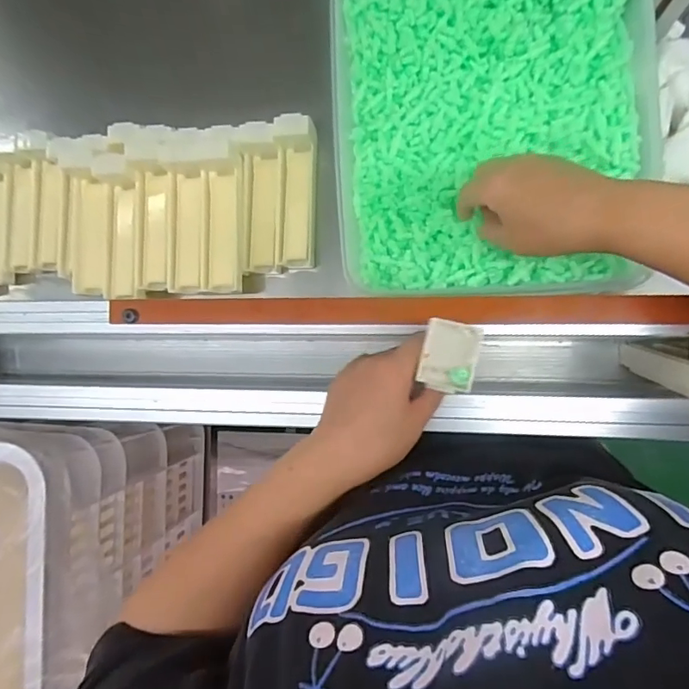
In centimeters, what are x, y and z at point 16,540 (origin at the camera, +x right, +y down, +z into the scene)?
(-26.1, 15.6, 39.0)

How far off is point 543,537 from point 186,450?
56.7 cm

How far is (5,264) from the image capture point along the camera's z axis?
552 mm

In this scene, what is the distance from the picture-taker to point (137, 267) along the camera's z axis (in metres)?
0.495

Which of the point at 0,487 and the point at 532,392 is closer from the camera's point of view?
the point at 0,487

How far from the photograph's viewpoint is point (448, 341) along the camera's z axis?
32.2 cm

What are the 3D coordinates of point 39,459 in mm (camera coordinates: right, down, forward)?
(-253, 95, 406)

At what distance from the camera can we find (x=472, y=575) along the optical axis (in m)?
0.223

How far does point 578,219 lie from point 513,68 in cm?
20.0

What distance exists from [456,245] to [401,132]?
11.1 cm

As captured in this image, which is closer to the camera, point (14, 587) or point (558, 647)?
point (558, 647)

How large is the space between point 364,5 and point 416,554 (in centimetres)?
43.1

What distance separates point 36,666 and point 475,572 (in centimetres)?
39.0

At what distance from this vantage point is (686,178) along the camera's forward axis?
415 millimetres

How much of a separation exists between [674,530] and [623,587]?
1.59 inches

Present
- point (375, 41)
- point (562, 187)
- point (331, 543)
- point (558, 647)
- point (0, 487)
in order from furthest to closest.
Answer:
1. point (375, 41)
2. point (0, 487)
3. point (562, 187)
4. point (331, 543)
5. point (558, 647)

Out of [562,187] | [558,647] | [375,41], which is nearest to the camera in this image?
[558,647]

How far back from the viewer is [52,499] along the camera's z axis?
0.414 meters

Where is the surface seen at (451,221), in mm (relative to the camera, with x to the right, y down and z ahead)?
(93, -107, 427)

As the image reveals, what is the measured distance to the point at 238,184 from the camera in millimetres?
492

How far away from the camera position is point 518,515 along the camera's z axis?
0.252m

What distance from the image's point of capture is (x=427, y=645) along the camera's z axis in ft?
0.676

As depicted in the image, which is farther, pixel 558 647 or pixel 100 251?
pixel 100 251
